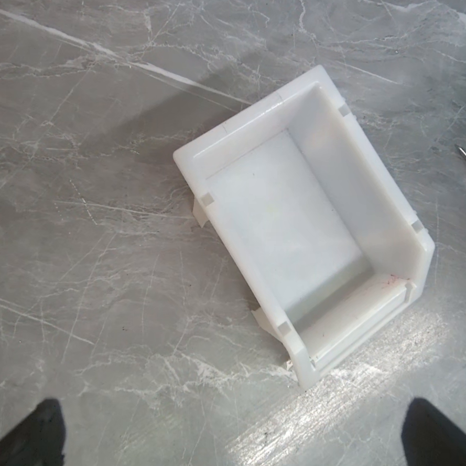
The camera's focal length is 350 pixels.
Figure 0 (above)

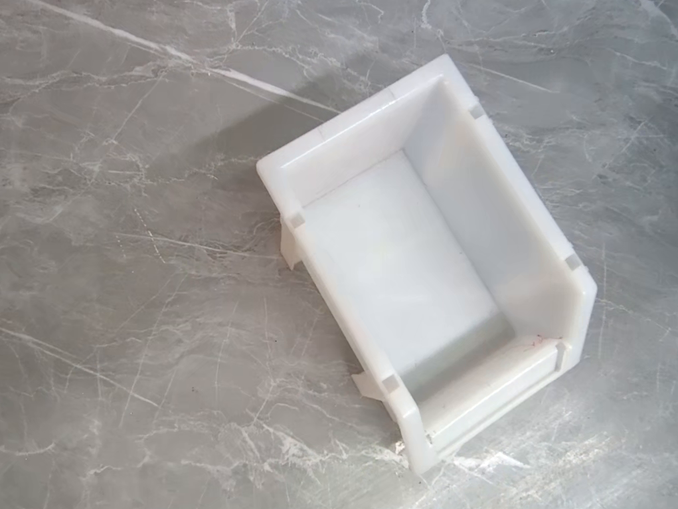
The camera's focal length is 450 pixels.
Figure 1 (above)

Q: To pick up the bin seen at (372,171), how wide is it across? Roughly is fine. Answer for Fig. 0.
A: Probably around 120 millimeters.
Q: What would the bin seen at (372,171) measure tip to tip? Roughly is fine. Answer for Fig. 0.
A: 183 millimeters.
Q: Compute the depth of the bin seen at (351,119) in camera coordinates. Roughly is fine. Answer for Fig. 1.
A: It's roughly 233 millimeters from the lens.
